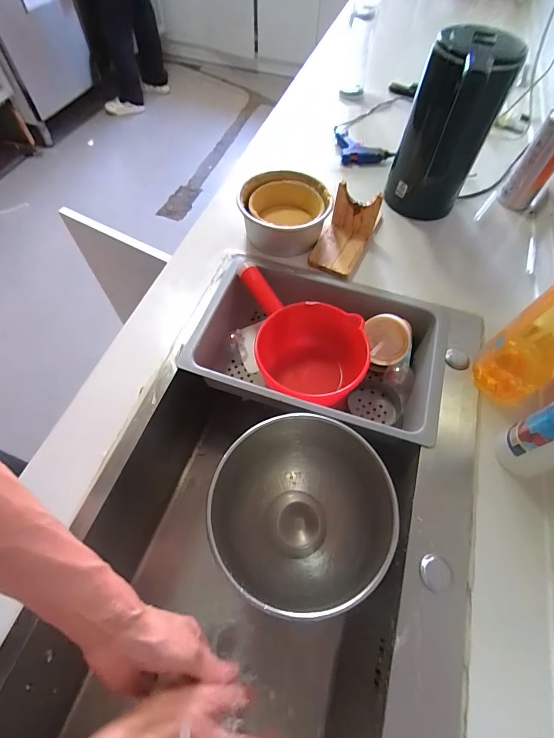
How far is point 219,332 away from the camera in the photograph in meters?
0.69

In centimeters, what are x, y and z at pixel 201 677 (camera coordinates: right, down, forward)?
(-7.4, 30.3, 34.5)

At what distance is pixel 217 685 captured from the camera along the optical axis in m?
0.35

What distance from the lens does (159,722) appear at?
1.023ft

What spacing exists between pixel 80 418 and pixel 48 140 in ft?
7.79

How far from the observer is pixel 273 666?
534mm

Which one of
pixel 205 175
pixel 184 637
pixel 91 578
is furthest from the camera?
pixel 205 175

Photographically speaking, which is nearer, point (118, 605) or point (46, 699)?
point (118, 605)

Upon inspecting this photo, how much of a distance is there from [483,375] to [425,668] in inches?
14.38

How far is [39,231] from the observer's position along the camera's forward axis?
1.93 meters

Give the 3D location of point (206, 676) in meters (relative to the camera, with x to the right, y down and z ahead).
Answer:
(-0.070, 0.303, 0.347)

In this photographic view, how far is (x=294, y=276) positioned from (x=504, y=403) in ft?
1.25

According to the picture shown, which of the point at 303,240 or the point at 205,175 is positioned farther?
the point at 205,175

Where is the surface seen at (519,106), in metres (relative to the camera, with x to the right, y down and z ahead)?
(0.593, -0.643, 0.862)

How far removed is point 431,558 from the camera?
40.0 centimetres

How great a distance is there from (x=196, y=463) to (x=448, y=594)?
17.39 inches

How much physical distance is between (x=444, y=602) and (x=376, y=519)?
169mm

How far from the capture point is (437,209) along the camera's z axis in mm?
672

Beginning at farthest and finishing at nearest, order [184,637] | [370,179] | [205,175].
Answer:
[205,175], [370,179], [184,637]

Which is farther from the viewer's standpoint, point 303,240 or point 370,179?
point 370,179

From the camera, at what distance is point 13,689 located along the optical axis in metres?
0.45

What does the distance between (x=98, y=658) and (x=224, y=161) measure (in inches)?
92.38

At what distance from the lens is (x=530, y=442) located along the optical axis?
1.346 feet
